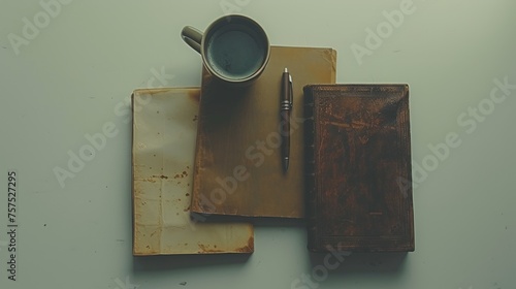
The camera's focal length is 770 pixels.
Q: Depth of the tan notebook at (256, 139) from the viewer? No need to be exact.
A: It's about 1.02 meters away.
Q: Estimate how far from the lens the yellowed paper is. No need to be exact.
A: Approximately 1.02 meters.
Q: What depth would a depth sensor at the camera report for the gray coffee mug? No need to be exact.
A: That's 1.00 meters.
